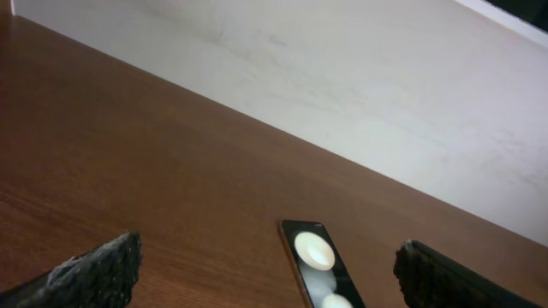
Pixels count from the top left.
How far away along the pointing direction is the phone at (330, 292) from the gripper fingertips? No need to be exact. Looks like 14 centimeters.
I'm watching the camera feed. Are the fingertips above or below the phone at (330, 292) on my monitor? The fingertips appear above the phone at (330, 292) in the picture.
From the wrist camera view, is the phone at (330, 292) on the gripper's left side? No
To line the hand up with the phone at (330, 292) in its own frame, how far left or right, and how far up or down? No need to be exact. The gripper should go 6 centimeters right and 20 centimeters down.
